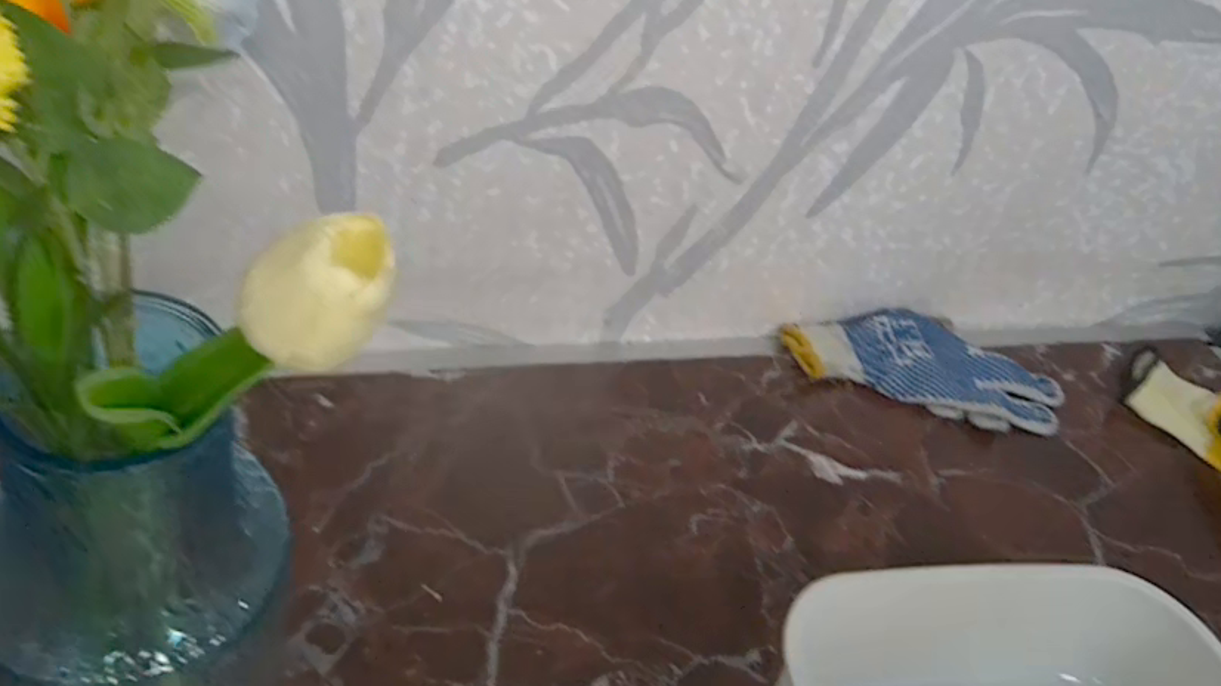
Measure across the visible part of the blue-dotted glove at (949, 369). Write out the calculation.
Real size ≈ 20.2 cm
Opposite edges: (799, 325), (1061, 403)
Apparent size = √((1061 − 799)² + (403 − 325)²) = 273 px
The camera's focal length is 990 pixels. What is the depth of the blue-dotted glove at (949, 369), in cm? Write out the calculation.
Distance from the camera = focal length × real size ÷ apparent size = 990 × 20.2 ÷ 273 = 73.3 cm
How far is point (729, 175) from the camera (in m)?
0.679
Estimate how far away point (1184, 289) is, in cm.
89.6
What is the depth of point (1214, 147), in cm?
79.5
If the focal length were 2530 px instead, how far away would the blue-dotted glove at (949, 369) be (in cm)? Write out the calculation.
Distance from the camera = focal length × real size ÷ apparent size = 2530 × 20.2 ÷ 273 = 187.2 cm
